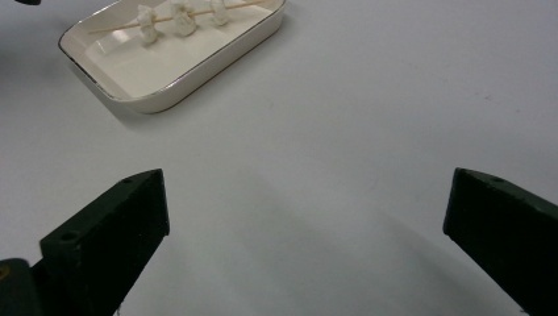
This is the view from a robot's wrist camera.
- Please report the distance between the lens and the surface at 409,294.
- ~104 mm
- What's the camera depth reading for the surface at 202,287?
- ~117 mm
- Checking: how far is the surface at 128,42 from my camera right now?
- ~244 mm
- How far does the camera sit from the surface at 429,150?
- ~138 mm
